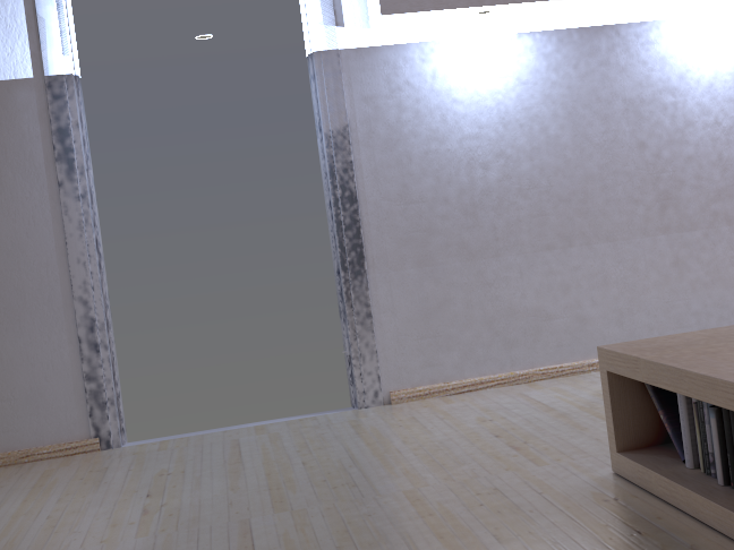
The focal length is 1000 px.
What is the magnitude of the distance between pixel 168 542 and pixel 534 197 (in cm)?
200

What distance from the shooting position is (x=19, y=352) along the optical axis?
350cm

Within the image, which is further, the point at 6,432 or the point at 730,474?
the point at 6,432

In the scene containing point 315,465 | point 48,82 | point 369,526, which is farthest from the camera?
point 48,82

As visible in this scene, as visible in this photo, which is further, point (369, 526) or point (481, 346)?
point (481, 346)

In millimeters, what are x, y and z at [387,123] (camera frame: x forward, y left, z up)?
(3666, -77, 555)

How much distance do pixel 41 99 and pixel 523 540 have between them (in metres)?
2.34

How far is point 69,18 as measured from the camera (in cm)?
351

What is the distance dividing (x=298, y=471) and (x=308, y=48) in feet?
5.22

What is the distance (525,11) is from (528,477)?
190 cm

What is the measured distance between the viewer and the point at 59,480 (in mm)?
3157

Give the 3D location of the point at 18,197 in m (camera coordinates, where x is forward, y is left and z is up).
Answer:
(3.48, 1.19, 0.27)

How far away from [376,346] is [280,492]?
110cm

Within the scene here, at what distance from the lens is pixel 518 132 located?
3.74 m

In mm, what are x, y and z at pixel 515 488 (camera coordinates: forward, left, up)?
(2391, -353, -505)

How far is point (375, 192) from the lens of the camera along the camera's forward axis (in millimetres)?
3668

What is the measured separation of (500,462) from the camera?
2653 millimetres

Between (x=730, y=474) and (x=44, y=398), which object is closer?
(x=730, y=474)

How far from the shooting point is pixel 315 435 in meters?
3.32

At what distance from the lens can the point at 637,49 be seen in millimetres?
3804

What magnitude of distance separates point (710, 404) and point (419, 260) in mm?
1773

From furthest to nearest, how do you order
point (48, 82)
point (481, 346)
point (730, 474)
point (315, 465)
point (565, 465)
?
point (481, 346) → point (48, 82) → point (315, 465) → point (565, 465) → point (730, 474)

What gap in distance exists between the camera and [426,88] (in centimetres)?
368
